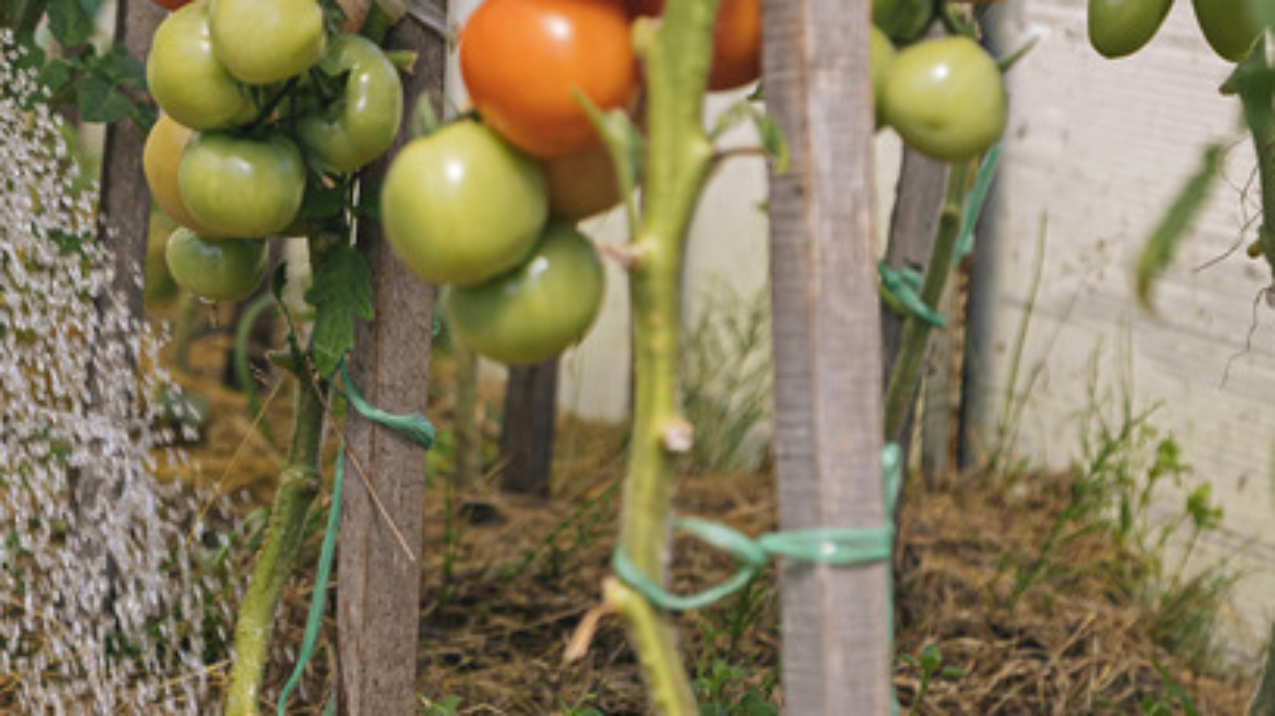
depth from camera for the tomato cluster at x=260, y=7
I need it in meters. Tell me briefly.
Depth: 0.903 m.

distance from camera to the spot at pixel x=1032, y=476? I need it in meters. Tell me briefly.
Close to 1.620 m.

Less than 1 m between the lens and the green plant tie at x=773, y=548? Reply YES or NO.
YES

